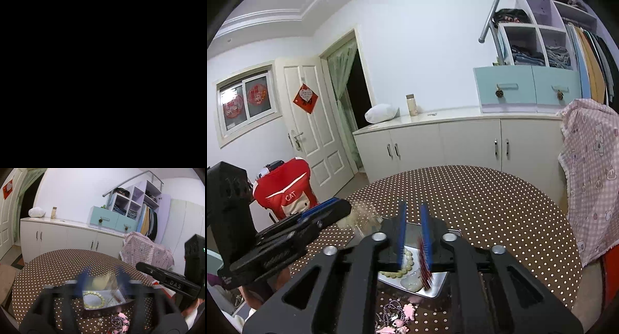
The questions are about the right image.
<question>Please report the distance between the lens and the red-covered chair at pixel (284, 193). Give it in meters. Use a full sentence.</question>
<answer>Relative to the camera, the red-covered chair at pixel (284, 193) sits at a depth of 0.747 m.</answer>
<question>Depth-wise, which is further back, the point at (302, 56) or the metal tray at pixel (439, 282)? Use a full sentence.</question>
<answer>From the camera's viewpoint, the farther of the point at (302, 56) and the metal tray at pixel (439, 282) is the point at (302, 56).</answer>
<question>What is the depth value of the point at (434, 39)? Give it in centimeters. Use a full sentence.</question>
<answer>The z-distance from the camera to the point at (434, 39) is 102.3 cm.</answer>
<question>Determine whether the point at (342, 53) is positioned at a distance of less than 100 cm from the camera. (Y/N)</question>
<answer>N</answer>
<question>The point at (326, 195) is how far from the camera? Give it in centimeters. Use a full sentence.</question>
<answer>Seen from the camera, the point at (326, 195) lies at a depth of 183.0 cm.</answer>
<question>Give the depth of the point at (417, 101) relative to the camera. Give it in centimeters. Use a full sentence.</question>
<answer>Looking through the camera, the point at (417, 101) is about 139.4 cm away.</answer>
